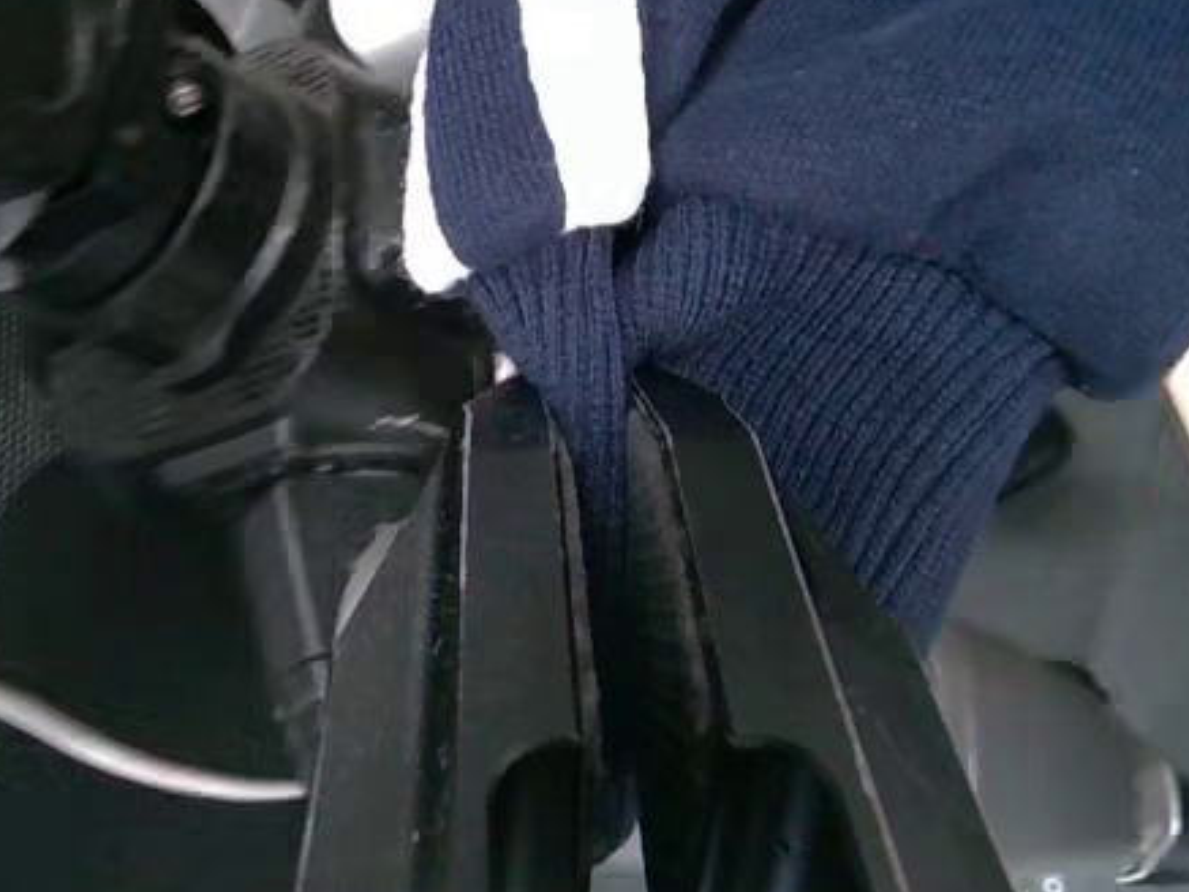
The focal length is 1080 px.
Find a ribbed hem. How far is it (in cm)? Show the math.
Position in the image: (891, 392)
Opposite edges: (683, 202), (991, 501)
Size in pixels = √((991 - 683)² + (501 - 202)²) = 429 px
True size ≈ 3.8 cm
Depth = focal length · true size / size in pixels = 1080 · 3.8 / 429 = 9.6 cm
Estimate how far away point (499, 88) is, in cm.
9.1
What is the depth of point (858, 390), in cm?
9.6
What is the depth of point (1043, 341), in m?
0.097
